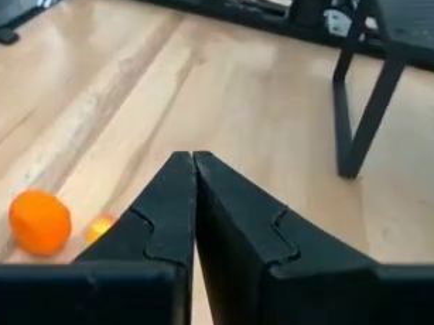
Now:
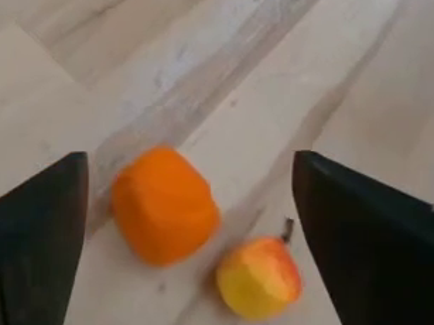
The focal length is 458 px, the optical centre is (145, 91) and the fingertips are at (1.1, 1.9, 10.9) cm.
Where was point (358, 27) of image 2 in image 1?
[150, 110]
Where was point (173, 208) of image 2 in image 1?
[47, 221]
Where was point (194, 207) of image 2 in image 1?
[58, 216]
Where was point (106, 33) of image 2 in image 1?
out of view
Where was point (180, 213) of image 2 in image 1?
[51, 221]
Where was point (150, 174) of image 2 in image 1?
[25, 204]
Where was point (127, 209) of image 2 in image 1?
[23, 233]
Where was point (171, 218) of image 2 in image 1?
[47, 226]
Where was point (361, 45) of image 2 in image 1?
[154, 119]
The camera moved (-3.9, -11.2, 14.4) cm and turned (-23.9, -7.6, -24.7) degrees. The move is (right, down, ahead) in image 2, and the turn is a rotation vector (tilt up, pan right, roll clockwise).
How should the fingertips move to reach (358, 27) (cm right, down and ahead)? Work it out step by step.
Match in image 1: (150, 110)
Lens distortion: small
Without the rotation = (150, 110) rotated by (23.9, 7.6, 24.7) degrees = (247, -70)
Shift in x = 247 − 358 = -111 px
Pixels from centre = 247 − 145 = 102 px
Depth = (focal length × move right − pixels from centre × move ahead) ÷ shift = (458 × (-3.9) − 102 × 14.4) ÷ (-111) = (-1786.2 − 1468.8) ÷ (-111) = -3255 ÷ (-111) = 29.3 cm
Right of the camera ≈ 13.8 cm
Down from the camera ≈ -4.2 cm
From the fingertips = (right, down, depth) − fingertips = (13.8, -4.2, 29.3) − (1.1, 1.9, 10.9) = (12.7, -6.1, 18.4) cm
Between the fingers? no
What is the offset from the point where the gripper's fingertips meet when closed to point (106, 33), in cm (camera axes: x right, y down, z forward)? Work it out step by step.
Match in image 1: out of view, so can't triangulate
Estimated depth ≈ 22.1 cm
Right of the camera = (x − centre x) × depth ÷ focal length = (106 − 145) × 22.1 ÷ 458 = -1.9 cm
Down from the camera = (y − centre y) × depth ÷ focal length = (33 − 91) × 22.1 ÷ 458 = -2.8 cm
From the fingertips = (right, down, depth) − fingertips = (-1.9, -2.8, 22.1) − (1.1, 1.9, 10.9) = (-3.0, -4.7, 11.2) cm
Between the fingers? no
